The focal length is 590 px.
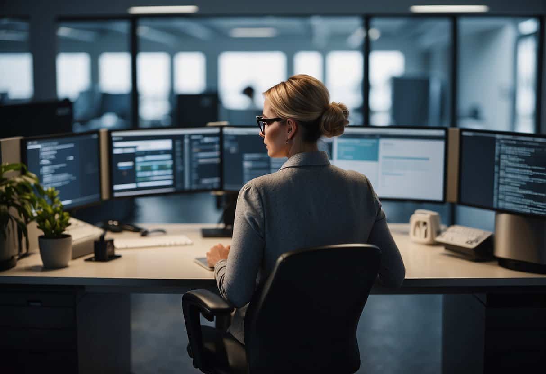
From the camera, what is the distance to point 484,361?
2.34 meters

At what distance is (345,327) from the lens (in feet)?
5.85

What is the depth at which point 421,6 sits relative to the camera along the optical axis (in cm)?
552

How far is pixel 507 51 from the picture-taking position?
566 centimetres

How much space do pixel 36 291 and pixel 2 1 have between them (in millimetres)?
4506

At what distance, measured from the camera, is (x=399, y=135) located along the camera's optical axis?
287 cm

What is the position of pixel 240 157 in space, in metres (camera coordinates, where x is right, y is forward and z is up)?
(-0.17, 3.03, 0.15)

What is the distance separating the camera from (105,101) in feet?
19.3

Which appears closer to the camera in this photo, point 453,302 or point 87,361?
point 87,361

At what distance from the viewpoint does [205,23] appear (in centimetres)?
570

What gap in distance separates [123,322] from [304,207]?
67.7 inches

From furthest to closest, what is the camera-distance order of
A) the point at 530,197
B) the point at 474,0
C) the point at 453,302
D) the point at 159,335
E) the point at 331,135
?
the point at 474,0 > the point at 159,335 > the point at 453,302 > the point at 530,197 > the point at 331,135

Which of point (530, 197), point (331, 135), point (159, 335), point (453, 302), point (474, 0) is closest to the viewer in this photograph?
point (331, 135)

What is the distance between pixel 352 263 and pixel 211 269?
842mm

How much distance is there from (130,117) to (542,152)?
4.37 m

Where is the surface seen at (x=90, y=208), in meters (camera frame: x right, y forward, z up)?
(-1.63, 5.25, -0.19)

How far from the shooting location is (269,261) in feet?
5.76

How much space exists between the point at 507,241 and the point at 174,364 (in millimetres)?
1897

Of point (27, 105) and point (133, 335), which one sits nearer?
point (27, 105)

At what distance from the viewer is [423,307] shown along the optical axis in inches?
169

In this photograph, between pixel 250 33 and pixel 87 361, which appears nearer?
pixel 87 361

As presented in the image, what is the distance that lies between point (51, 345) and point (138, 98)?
3.86 m

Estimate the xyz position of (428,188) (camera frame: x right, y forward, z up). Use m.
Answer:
(0.76, 2.88, -0.01)
